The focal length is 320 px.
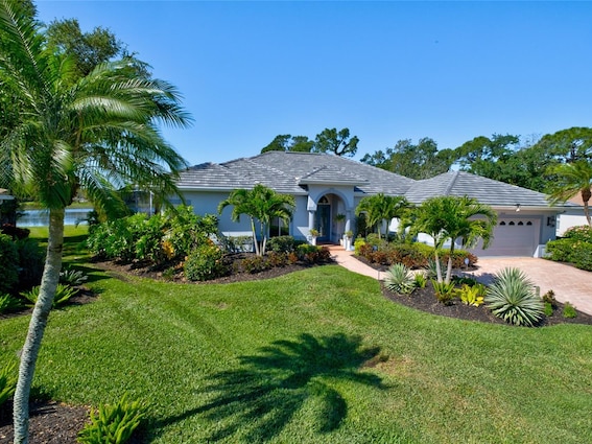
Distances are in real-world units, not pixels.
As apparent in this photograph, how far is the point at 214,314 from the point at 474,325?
7.24 metres

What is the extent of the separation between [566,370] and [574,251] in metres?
14.1

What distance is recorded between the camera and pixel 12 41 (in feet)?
13.3

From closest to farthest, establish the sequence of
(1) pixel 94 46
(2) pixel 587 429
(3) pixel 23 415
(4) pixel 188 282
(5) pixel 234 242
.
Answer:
(3) pixel 23 415 → (2) pixel 587 429 → (4) pixel 188 282 → (5) pixel 234 242 → (1) pixel 94 46

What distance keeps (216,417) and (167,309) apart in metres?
5.03

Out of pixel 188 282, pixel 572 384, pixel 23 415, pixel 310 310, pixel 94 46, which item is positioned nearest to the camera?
pixel 23 415

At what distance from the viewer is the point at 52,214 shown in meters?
4.09

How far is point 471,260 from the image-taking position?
16.1 m

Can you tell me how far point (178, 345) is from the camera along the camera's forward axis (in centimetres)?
721

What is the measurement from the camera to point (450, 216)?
402 inches

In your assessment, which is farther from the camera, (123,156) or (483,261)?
(483,261)

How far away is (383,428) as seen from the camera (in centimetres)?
466

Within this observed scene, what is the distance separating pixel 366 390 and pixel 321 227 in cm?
1652

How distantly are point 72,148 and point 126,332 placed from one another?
206 inches

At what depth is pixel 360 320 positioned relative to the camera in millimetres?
8772

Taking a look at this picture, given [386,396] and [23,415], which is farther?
[386,396]

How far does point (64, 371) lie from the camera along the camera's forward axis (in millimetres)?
5959

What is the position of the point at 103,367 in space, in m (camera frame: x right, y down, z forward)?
(-3.67, 2.78, 6.16)

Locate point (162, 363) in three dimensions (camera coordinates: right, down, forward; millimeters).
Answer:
(-2670, 2823, 6413)

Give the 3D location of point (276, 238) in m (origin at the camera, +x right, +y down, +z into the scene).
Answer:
(-1.00, 0.85, 16.22)

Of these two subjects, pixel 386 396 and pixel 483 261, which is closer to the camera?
pixel 386 396

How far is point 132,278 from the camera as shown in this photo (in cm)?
1246

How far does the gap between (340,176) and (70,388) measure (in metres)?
16.8
